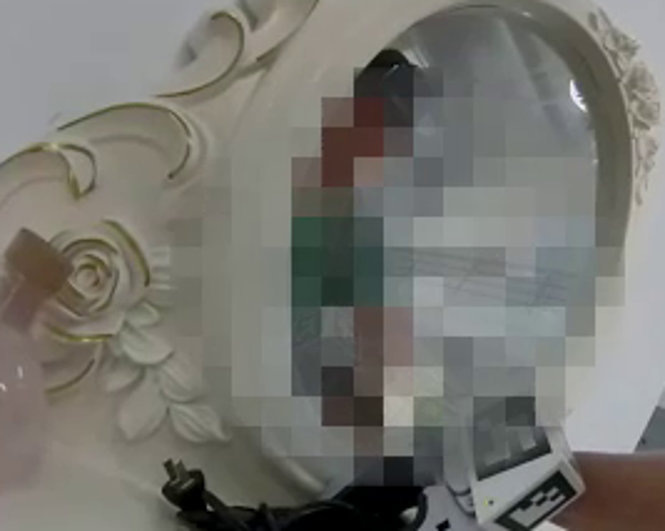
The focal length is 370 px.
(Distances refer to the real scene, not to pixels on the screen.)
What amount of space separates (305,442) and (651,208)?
673 millimetres

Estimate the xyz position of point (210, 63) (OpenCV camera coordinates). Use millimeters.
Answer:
(-76, -121, 233)

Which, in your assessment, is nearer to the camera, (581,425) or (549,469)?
(549,469)

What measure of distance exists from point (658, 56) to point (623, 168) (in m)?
0.26

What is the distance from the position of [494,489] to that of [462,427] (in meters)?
0.05

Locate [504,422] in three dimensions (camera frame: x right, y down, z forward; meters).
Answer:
(0.104, 0.095, 0.200)

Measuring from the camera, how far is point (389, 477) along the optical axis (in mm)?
252

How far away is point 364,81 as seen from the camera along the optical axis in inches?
11.76

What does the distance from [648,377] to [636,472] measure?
2.661 ft

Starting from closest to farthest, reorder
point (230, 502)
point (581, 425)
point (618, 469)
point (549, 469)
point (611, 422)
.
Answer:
point (549, 469) → point (618, 469) → point (230, 502) → point (581, 425) → point (611, 422)

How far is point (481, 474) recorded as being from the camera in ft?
0.61

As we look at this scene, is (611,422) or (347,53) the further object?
(611,422)

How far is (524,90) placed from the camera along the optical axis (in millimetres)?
404

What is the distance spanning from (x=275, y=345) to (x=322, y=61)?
19.0cm

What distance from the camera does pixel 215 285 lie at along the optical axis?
24.5 centimetres

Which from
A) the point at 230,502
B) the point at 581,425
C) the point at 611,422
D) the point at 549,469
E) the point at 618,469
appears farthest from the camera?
the point at 611,422

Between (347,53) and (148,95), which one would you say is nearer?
(148,95)

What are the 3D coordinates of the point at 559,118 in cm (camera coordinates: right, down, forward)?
(27.9, -21.1, 44.4)

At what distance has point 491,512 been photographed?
0.544ft

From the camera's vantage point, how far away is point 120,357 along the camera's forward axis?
0.744ft

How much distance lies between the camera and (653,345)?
2.258 feet

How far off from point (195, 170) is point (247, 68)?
69mm

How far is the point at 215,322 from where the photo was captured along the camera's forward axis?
0.811 feet
